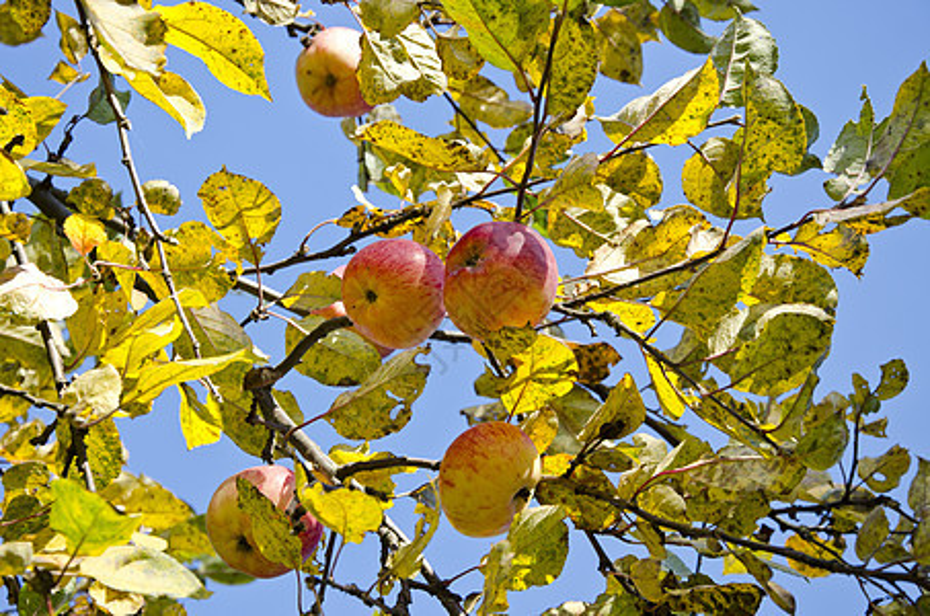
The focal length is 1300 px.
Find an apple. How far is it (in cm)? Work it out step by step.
Pixel: (499, 278)
Endpoints: (450, 317), (545, 241)
Apparent size = √((545 − 450)² + (317 − 241)²) = 122 px
Actual size ≈ 7.7 cm
Distance from the camera = focal length × actual size ÷ apparent size = 1300 × 7.7 ÷ 122 = 82.0 cm
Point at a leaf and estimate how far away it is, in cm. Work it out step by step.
Pixel: (144, 573)
Endpoints: (81, 561), (208, 592)
Apparent size = √((208 − 81)² + (592 − 561)²) = 131 px
Actual size ≈ 6.9 cm
Distance from the camera = focal length × actual size ÷ apparent size = 1300 × 6.9 ÷ 131 = 68.5 cm
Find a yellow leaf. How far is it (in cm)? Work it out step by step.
Pixel: (421, 146)
Endpoints: (364, 130), (485, 167)
Apparent size = √((485 − 364)² + (167 − 130)²) = 127 px
Actual size ≈ 8.2 cm
Distance from the camera = focal length × actual size ÷ apparent size = 1300 × 8.2 ÷ 127 = 83.9 cm
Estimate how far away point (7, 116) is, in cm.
85.4
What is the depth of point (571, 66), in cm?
77.7
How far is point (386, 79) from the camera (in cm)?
87.6
